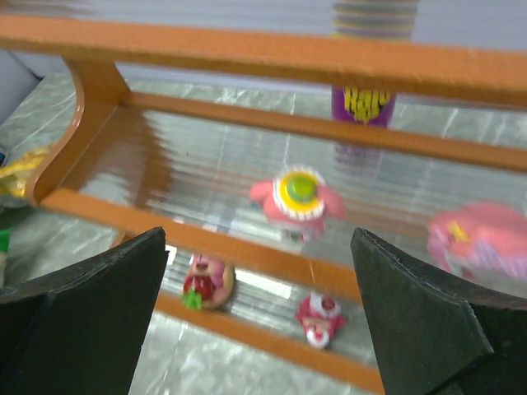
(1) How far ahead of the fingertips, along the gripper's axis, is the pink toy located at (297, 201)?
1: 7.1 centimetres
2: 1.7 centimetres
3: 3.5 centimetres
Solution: 3: 3.5 centimetres
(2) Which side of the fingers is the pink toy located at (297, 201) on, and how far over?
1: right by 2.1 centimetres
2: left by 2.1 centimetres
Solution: 1: right by 2.1 centimetres
